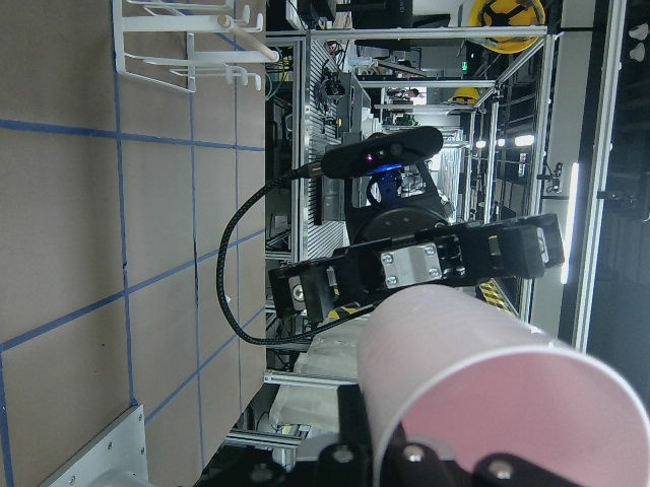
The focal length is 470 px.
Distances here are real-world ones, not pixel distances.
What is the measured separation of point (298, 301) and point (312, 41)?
6.234 ft

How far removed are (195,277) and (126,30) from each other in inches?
19.03

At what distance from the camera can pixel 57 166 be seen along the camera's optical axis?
581mm

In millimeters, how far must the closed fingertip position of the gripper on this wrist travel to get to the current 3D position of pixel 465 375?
42

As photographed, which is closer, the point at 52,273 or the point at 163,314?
the point at 52,273

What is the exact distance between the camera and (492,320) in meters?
0.140

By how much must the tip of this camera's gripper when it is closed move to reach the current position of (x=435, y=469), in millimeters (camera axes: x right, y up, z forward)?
(12, 7, -53)

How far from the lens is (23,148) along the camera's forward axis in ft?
1.730

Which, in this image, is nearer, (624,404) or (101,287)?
(624,404)

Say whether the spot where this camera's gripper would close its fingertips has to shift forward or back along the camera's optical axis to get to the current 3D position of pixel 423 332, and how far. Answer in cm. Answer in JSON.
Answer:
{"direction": "back", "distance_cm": 2.1}

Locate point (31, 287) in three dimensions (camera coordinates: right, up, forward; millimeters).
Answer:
(-347, -50, 552)

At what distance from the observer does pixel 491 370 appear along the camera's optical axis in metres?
0.170

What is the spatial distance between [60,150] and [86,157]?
0.050m

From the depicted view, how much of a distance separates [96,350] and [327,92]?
5.698ft

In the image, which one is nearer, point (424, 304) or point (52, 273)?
point (424, 304)

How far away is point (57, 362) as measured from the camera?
59.8 centimetres

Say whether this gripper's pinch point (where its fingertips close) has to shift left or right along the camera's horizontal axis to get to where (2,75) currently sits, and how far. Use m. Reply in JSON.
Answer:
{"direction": "left", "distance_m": 0.356}

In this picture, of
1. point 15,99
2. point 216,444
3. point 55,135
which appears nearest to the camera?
point 15,99

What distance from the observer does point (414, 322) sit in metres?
0.150

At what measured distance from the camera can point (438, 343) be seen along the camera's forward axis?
12.9cm

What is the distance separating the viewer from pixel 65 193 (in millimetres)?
597

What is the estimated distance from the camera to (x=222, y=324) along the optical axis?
1.140m

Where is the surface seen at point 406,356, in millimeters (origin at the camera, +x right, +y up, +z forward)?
(22, -31, 131)

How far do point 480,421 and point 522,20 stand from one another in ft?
7.062

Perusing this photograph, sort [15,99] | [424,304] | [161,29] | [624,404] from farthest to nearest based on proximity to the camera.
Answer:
[161,29], [15,99], [424,304], [624,404]

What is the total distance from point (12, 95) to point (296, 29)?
158.1 centimetres

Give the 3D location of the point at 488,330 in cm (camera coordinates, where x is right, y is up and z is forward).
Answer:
(4.4, -2.3, 12.9)
